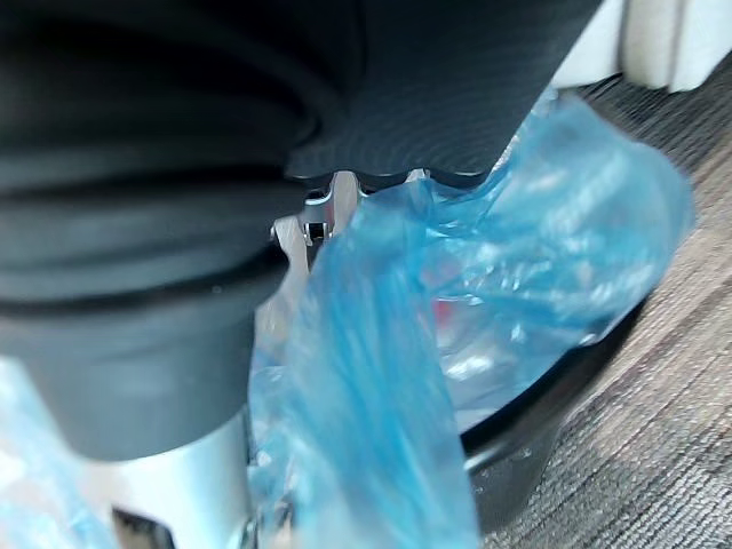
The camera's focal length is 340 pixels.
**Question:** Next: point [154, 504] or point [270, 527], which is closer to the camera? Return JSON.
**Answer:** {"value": "point [154, 504]"}

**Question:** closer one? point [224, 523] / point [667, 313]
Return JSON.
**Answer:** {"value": "point [224, 523]"}

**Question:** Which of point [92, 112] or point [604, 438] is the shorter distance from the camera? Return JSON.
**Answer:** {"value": "point [92, 112]"}

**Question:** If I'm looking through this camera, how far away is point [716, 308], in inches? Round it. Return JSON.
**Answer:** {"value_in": 13}

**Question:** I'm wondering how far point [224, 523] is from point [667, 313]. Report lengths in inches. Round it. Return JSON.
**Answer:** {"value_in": 16}

